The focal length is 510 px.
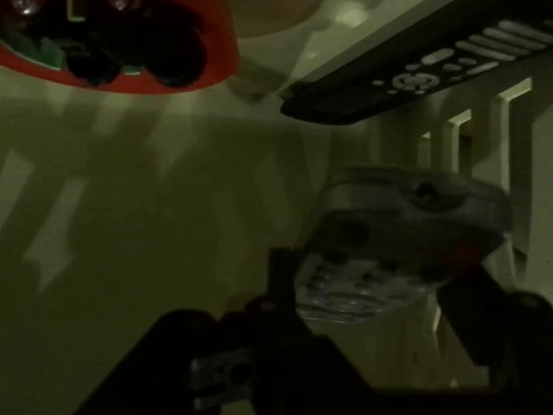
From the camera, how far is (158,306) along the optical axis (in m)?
0.38

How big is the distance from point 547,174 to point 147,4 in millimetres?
205

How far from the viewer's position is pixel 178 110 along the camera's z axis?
399mm

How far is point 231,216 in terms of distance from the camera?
40.2 cm

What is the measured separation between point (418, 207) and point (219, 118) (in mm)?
307

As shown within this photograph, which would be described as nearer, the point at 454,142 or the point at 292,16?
the point at 292,16

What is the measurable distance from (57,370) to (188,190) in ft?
0.53

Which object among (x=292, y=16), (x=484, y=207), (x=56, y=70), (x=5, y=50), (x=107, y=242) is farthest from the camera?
(x=107, y=242)

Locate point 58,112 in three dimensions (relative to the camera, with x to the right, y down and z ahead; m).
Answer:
(-0.165, -0.072, 0.383)

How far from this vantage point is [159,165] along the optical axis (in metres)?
0.39

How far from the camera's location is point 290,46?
0.32 meters

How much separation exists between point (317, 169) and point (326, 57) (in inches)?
4.36

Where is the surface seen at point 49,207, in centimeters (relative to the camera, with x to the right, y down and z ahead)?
(-16.9, 0.0, 37.6)

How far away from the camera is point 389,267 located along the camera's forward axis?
0.14 meters

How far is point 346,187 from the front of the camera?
0.12 meters

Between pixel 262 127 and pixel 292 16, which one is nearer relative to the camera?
pixel 292 16

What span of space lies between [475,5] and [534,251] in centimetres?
12.6

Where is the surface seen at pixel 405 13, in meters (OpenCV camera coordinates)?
(0.067, -0.101, 0.265)

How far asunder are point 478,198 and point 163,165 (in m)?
0.31

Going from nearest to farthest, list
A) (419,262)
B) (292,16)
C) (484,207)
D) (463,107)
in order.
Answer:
(484,207) → (419,262) → (292,16) → (463,107)

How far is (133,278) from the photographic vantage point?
0.38 meters

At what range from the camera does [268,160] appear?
0.41 meters
